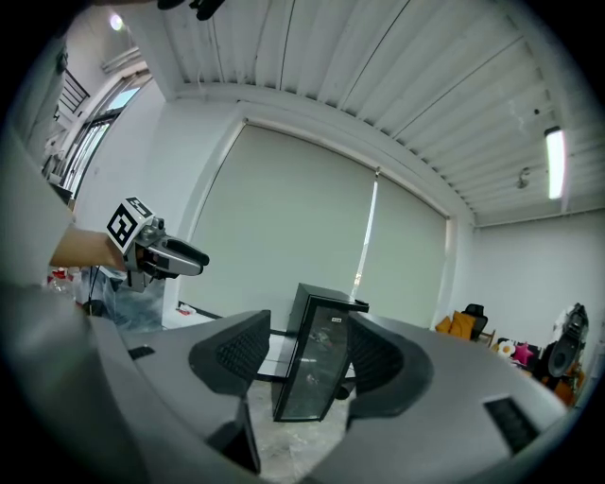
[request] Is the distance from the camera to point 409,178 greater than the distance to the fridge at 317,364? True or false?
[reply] true
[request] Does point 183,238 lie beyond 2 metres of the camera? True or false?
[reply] false
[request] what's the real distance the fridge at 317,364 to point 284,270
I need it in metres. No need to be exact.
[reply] 0.83 metres
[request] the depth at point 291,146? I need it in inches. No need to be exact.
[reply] 57 inches
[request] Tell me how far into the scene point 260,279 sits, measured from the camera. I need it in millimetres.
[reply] 1294 millimetres
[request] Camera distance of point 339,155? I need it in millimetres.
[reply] 1560 millimetres
